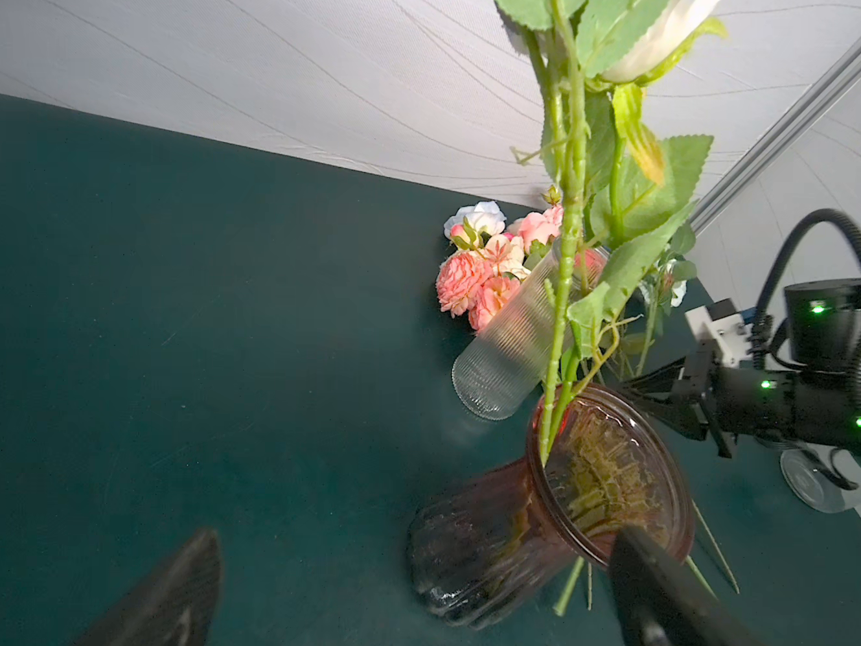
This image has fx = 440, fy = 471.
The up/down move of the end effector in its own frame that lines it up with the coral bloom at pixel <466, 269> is 9.9 centimeters down.
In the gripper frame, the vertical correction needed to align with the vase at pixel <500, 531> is 14.8 centimeters down.
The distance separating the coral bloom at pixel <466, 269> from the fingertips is 42.4 centimeters.
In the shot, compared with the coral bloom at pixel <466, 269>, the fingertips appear lower.
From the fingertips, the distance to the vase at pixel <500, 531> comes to 19.9 centimeters.
